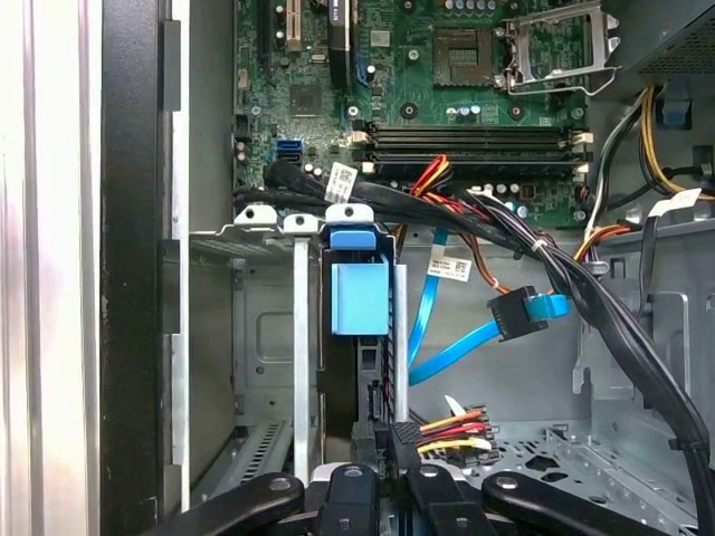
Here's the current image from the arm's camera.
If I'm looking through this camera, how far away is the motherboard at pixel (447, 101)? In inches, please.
12.2 in

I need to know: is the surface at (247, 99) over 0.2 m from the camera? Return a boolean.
true

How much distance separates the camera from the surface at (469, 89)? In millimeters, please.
309 mm

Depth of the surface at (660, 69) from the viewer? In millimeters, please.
276 mm

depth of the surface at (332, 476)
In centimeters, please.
11.2 cm

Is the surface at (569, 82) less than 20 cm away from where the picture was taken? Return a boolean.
false

